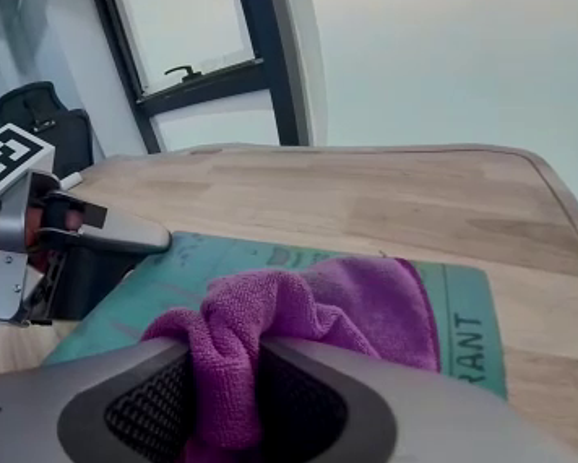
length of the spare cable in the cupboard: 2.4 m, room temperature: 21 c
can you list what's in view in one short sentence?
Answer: there's a cloth held in a gripper, a mat on a wooden table, another gripper on the left, a black bag-like object and a window.
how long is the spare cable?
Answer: 2.4 m
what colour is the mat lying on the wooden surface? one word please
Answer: green
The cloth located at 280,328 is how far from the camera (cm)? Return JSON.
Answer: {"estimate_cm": 10.2}
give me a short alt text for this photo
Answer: robot gripper holding a cloth over a table
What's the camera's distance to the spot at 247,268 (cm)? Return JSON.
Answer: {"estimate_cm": 17.5}
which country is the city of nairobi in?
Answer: nairobi is in kenya.
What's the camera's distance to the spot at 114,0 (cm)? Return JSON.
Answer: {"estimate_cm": 71.0}
